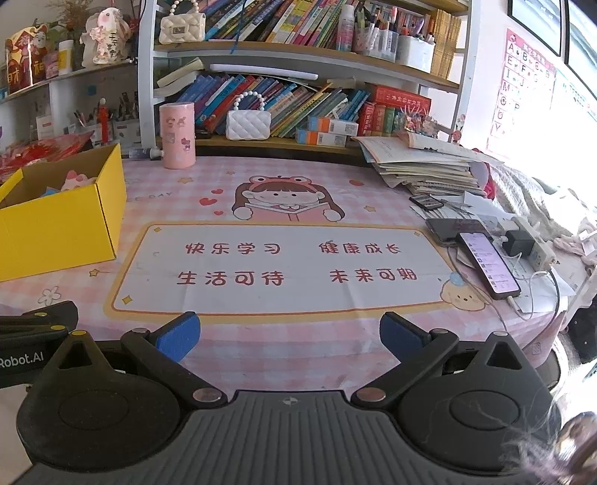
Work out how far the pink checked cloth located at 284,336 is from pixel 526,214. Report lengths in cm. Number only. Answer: 128.0
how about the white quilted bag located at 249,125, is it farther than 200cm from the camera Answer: No.
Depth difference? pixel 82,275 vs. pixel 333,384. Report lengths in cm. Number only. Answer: 6.9
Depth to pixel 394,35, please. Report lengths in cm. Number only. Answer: 56.3
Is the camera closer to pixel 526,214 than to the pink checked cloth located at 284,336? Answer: No.
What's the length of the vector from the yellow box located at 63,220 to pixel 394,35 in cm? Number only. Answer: 85.6
